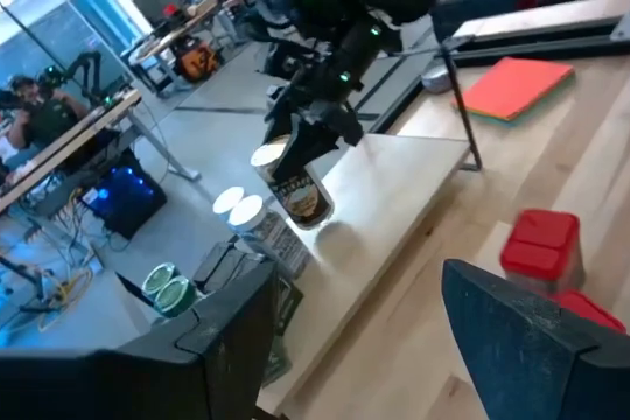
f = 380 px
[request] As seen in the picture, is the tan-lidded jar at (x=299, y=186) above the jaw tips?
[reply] Yes.
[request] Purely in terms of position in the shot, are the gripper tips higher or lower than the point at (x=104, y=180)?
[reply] The gripper tips are lower in the shot.
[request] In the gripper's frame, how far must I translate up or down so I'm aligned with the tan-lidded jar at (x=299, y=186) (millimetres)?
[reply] Move 67 millimetres down.
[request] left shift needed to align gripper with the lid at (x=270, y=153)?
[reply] Yes.
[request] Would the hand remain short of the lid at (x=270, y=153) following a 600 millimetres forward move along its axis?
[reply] No.
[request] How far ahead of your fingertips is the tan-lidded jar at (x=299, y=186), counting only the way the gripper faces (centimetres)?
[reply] About 33.2 centimetres, forward only.
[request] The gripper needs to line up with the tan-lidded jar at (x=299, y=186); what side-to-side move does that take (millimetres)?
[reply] Best guess: 37 millimetres left.
